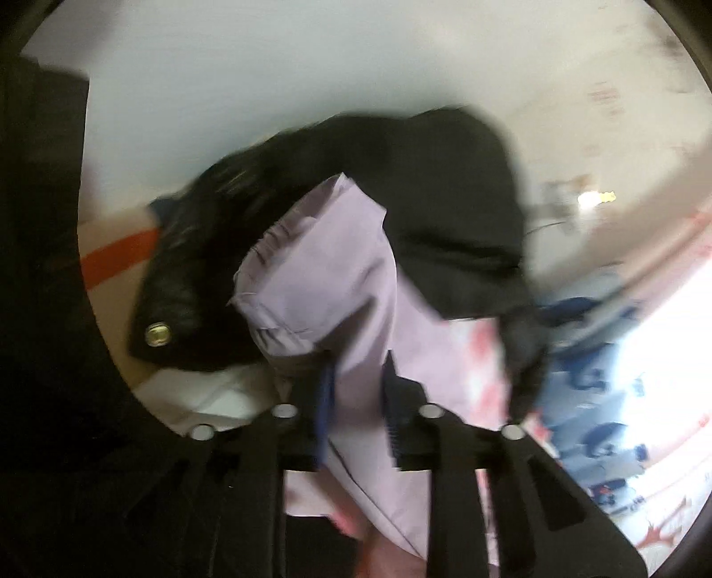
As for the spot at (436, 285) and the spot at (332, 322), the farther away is the spot at (436, 285).
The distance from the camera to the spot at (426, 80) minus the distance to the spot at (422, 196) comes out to 3.6 centimetres.
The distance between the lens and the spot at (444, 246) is 21.8 centimetres.
